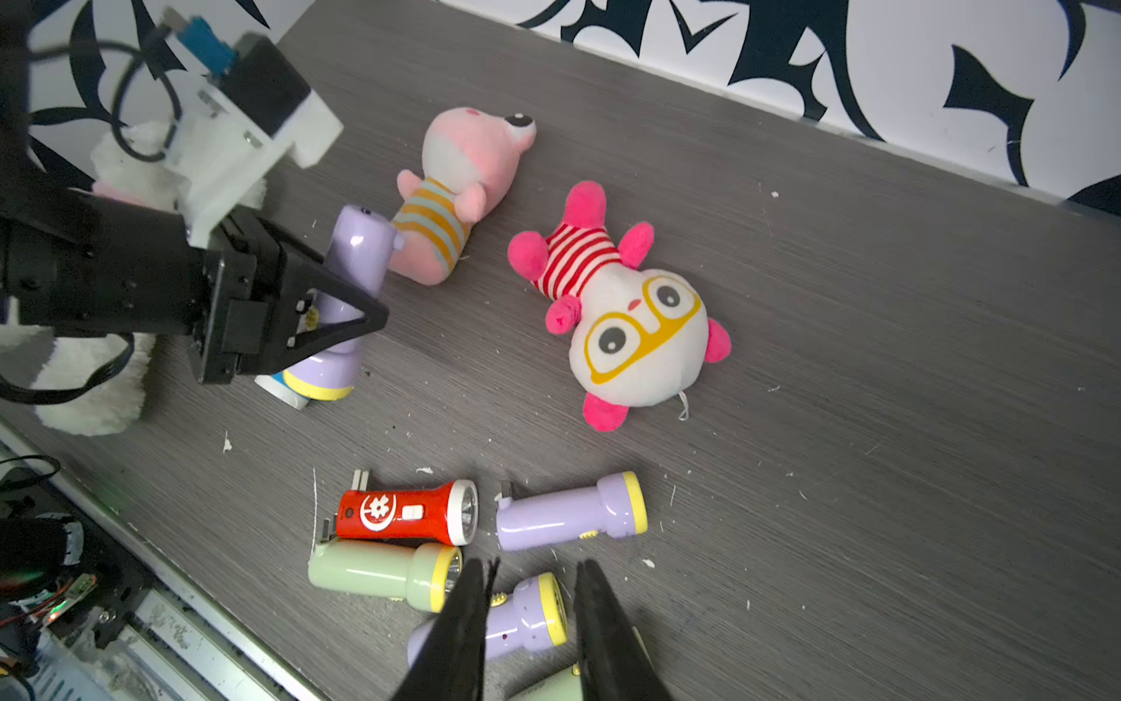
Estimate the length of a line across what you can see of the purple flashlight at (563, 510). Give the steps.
True size ≈ 11.9 cm
Edge pixels: (496, 518), (644, 502)
Apparent size = √((644 − 496)² + (518 − 502)²) = 149 px
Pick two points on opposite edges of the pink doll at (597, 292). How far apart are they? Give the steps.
True size ≈ 17.6 cm
Edge pixels: (554, 232), (671, 397)
Apparent size = √((671 − 554)² + (397 − 232)²) = 202 px
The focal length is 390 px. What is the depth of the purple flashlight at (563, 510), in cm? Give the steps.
Depth = focal length × true size / apparent size = 390 × 11.9 / 149 = 31.1 cm
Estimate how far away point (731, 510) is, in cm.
33.7
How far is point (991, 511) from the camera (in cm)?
32.4
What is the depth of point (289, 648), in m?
0.330
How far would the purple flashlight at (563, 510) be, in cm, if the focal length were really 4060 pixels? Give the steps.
Depth = focal length × true size / apparent size = 4060 × 11.9 / 149 = 324.3 cm
